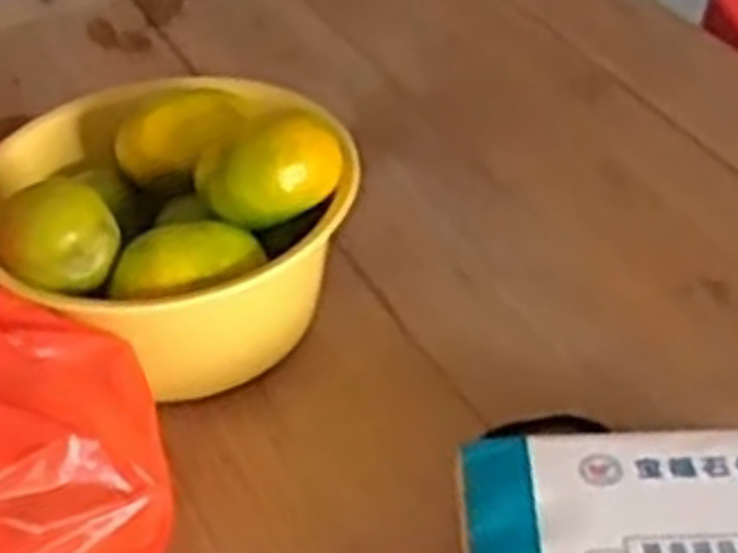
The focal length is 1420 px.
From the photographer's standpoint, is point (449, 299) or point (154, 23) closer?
point (449, 299)

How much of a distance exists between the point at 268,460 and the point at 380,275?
141 mm

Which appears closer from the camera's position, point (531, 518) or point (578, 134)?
point (531, 518)

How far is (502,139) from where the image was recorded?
838 mm

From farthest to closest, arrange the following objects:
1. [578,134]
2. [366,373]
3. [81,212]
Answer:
[578,134], [366,373], [81,212]

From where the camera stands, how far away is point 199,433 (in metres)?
0.647

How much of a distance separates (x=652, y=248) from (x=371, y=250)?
0.474 ft

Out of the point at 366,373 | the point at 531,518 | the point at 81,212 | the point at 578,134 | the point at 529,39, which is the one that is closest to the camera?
the point at 531,518

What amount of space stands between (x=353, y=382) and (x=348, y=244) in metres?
0.106

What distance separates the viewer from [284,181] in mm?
635

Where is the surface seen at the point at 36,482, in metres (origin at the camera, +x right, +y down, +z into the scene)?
(-0.127, 0.078, 0.534)

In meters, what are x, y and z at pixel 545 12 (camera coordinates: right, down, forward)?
(0.115, -0.174, 0.941)

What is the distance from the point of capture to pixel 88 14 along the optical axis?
3.250 feet

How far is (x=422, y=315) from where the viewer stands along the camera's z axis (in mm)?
715

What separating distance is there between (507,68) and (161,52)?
0.231m

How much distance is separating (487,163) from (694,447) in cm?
30.1

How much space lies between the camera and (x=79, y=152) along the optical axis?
721 millimetres

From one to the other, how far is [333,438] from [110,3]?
474 millimetres

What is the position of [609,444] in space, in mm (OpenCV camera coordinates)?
(91, 64, 555)

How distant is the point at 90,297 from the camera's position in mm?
623

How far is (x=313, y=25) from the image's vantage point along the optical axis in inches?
37.43

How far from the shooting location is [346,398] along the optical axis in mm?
670

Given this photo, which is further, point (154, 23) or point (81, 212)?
point (154, 23)
